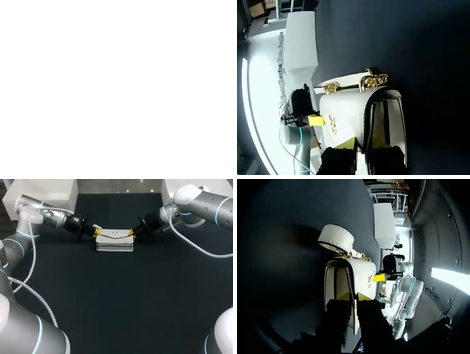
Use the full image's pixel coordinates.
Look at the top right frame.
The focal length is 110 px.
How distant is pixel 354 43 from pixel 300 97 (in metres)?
0.241

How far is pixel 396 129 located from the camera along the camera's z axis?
110mm

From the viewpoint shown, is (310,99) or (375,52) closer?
(375,52)

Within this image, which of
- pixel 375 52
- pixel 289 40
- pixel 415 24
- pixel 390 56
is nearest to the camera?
pixel 415 24

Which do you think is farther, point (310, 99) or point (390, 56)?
point (310, 99)

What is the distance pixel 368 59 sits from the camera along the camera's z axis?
0.147 metres

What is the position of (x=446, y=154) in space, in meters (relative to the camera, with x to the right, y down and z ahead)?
(0.085, 0.061, 0.058)

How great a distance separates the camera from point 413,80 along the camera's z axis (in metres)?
0.092

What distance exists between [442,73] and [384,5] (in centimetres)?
10.2

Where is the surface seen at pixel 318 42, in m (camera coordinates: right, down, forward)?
(-0.140, -0.179, 0.394)

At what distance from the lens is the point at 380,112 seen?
0.374 ft

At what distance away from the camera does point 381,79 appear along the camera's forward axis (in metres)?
0.122

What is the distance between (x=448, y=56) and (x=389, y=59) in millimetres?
65

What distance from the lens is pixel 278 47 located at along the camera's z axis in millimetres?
1699

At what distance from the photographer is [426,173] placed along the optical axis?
73 millimetres

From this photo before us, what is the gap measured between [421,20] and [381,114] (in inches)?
4.14

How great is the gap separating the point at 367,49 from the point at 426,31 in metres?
0.086

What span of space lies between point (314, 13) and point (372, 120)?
57.7 cm

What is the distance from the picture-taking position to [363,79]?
0.131 m

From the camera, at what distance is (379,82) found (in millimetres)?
123

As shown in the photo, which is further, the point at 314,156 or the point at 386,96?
the point at 314,156

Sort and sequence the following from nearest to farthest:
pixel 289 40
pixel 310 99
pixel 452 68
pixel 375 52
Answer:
1. pixel 452 68
2. pixel 375 52
3. pixel 310 99
4. pixel 289 40

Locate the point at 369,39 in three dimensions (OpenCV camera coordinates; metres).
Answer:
(0.020, -0.066, 0.139)
